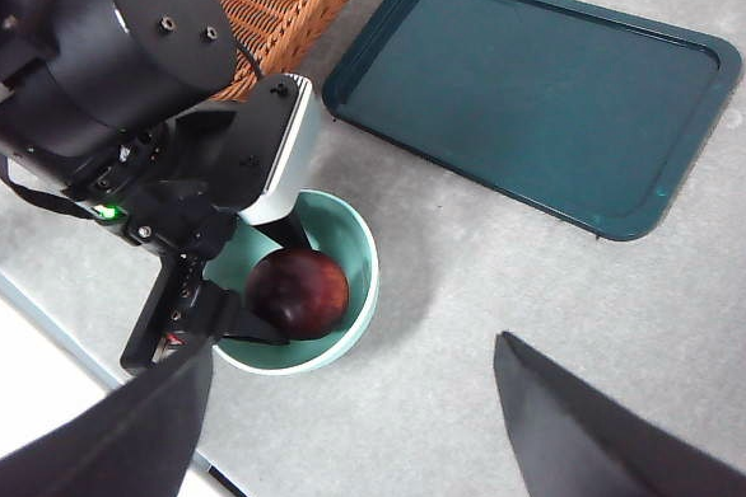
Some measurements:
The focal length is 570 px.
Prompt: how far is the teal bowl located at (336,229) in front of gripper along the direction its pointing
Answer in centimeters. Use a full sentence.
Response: To be level with the teal bowl located at (336,229), the gripper must still advance 24.2 cm.

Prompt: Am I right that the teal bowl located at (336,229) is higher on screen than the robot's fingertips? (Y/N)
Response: Y.

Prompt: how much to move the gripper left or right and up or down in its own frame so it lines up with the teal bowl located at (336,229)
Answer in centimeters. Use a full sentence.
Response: To line the gripper up with the teal bowl located at (336,229) in its own frame, it should move 1.0 cm to the left and 7.3 cm down.

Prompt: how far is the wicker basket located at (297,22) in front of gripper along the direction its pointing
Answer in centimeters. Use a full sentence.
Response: To be level with the wicker basket located at (297,22), the gripper must still advance 35.3 cm.

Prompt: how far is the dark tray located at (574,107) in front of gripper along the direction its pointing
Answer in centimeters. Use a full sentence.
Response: To be level with the dark tray located at (574,107), the gripper must still advance 29.7 cm.

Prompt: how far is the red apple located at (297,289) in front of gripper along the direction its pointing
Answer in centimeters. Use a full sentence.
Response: To be level with the red apple located at (297,289), the gripper must still advance 18.9 cm.

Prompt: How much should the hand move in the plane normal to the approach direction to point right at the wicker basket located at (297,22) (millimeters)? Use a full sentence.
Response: The in-plane displacement from the gripper axis to the wicker basket located at (297,22) amounts to 41 mm to the left and 51 mm up.

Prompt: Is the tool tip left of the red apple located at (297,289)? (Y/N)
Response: N

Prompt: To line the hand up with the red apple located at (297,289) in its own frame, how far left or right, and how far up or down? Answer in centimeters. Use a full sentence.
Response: In the tool frame, pointing the fingers straight at the red apple located at (297,289) calls for a shift of 3.2 cm to the left and 8.8 cm down.

